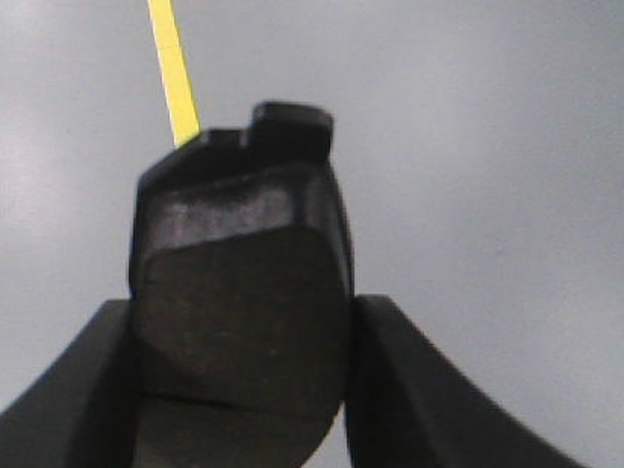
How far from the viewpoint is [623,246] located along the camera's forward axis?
1392 mm

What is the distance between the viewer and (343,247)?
0.387ft

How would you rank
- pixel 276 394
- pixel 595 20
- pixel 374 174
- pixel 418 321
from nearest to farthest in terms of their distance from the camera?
pixel 276 394, pixel 418 321, pixel 374 174, pixel 595 20

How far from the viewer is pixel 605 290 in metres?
1.336

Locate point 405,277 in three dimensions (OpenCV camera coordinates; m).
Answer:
(0.158, 0.074, 1.326)

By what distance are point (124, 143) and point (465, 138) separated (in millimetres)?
682

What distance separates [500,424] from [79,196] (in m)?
1.356

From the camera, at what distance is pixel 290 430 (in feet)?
0.414

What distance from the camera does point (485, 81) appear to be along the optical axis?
5.400 feet

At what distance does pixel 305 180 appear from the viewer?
0.374 feet

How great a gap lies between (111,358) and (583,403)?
1.207 metres

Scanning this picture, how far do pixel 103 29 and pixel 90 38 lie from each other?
4.3 centimetres

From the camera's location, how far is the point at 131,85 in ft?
5.125

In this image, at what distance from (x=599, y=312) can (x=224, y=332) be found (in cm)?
128.8

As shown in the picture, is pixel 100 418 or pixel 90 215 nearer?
pixel 100 418

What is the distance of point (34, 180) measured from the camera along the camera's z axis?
138.4 cm

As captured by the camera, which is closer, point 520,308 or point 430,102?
point 520,308

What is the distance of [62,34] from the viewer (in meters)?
1.661

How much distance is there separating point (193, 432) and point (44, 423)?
40mm

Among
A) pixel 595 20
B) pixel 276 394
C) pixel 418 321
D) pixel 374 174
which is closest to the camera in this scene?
pixel 276 394

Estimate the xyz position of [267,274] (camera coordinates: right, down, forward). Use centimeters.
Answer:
(-0.7, 0.6, 11.3)

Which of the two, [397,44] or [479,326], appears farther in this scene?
[397,44]

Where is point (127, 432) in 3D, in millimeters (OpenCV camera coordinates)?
(-29, 31, 119)
